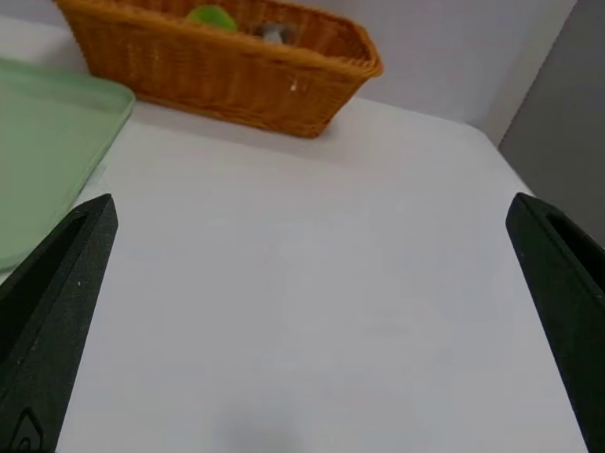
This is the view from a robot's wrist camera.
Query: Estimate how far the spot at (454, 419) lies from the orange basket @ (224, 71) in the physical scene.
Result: 0.327 meters or so.
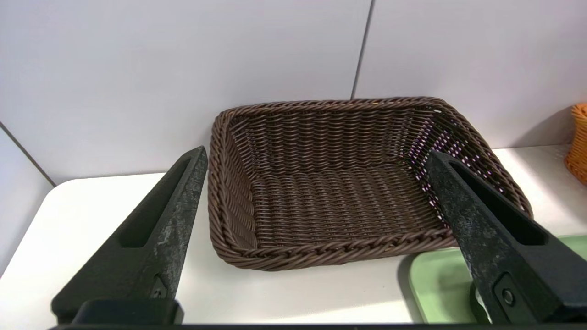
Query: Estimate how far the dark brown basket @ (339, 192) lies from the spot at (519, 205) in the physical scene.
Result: 0.189 meters or so.
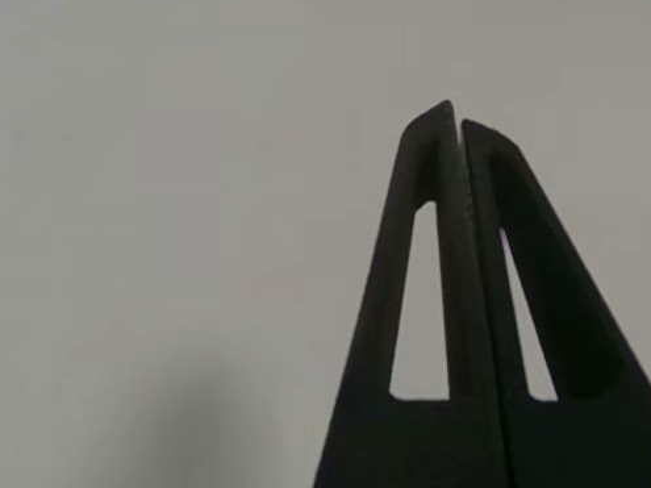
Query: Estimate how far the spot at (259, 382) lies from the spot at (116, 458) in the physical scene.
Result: 0.038 meters or so.
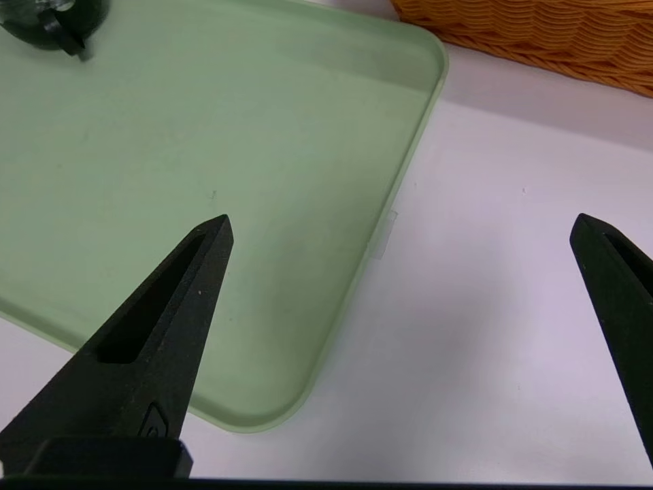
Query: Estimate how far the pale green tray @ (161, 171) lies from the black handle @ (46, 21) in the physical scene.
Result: 0.134 meters or so.
